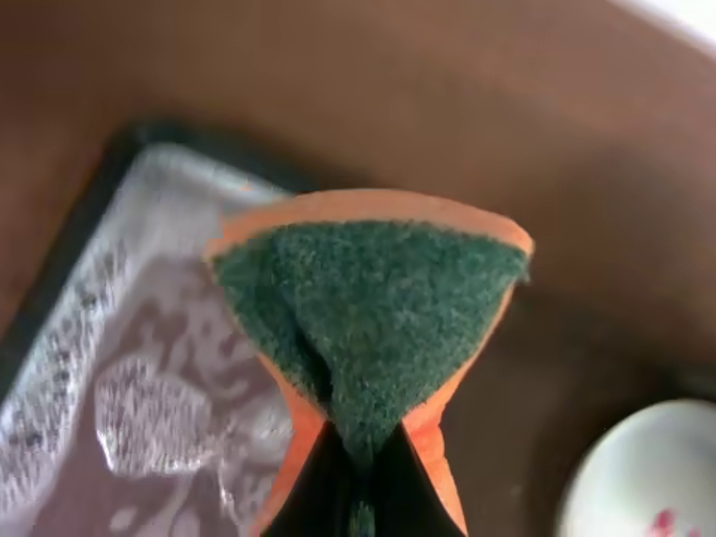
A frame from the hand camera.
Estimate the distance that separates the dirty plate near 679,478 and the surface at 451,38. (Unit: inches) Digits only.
13.6
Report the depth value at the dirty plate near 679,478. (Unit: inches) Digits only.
12.2
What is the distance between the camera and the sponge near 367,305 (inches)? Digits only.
3.3
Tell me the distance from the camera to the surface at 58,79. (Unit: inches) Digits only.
10.9
